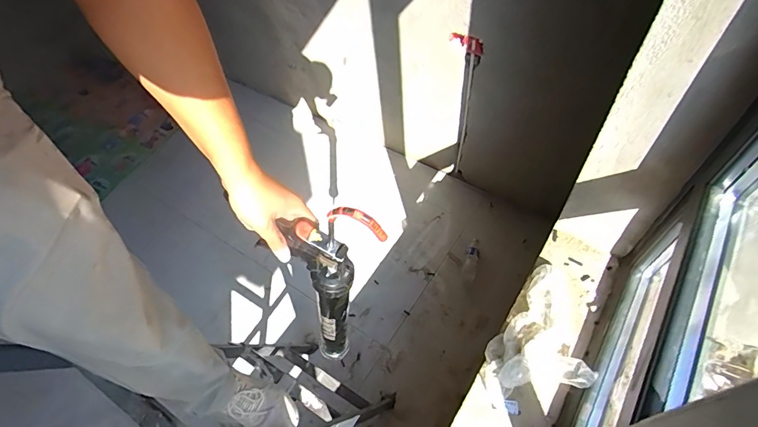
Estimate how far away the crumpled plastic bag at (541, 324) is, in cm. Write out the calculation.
Endpoints: (549, 264), (494, 397)
True size ~ 36.7 cm
Size in pixels = sqrt((549 - 494)**2 + (397 - 264)**2) = 144 px
Focal length ~ 420 px
Distance from the camera = focal length * true size / size in pixels = 420 * 36.7 / 144 = 107.0 cm
